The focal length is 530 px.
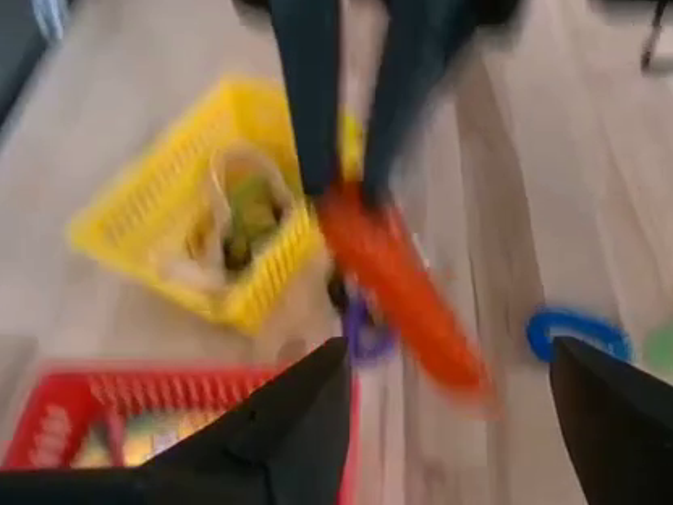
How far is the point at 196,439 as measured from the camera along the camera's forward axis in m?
0.067

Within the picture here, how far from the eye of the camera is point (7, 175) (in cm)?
42.3

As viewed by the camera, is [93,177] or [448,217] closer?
[448,217]

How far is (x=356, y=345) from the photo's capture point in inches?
11.91

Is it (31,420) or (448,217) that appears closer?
(31,420)

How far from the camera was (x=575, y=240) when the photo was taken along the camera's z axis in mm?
329

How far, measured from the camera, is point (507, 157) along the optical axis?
37.6cm

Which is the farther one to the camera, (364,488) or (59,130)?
(59,130)

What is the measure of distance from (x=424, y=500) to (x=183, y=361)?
0.159 meters

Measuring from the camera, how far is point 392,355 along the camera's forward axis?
0.998 ft

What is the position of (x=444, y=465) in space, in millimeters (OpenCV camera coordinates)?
(56, 111, 266)

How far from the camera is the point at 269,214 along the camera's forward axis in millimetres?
358

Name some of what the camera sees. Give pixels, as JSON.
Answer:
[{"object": "purple ring", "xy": [355, 327]}, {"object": "blue ring", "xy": [573, 327]}]

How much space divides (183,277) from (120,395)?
6.4 centimetres

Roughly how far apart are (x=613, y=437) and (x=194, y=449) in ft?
0.196

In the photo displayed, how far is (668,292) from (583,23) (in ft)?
0.908

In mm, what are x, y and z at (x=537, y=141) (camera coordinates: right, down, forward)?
(152, -84, 381)

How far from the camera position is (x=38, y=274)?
0.369 metres
